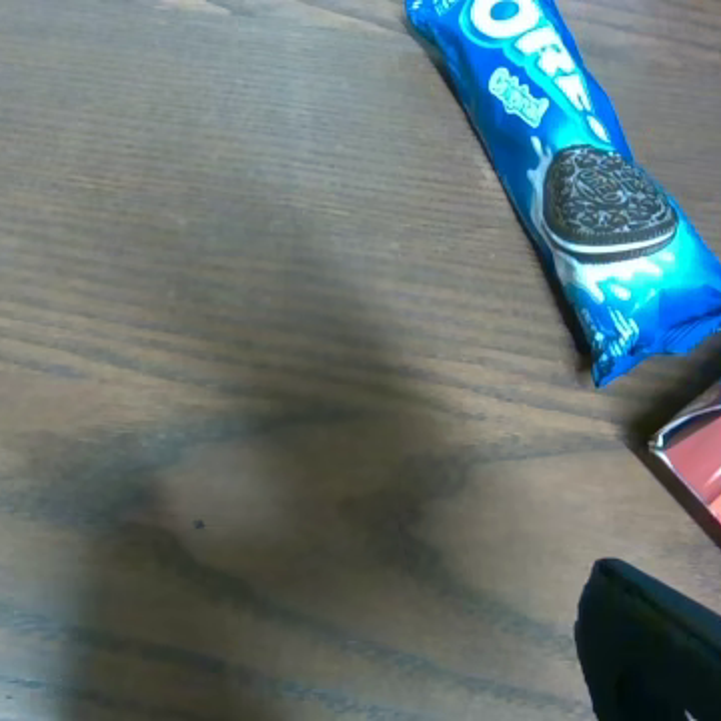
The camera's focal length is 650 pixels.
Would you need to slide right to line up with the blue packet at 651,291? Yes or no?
Yes

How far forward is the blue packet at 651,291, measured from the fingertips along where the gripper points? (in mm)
Approx. 116mm

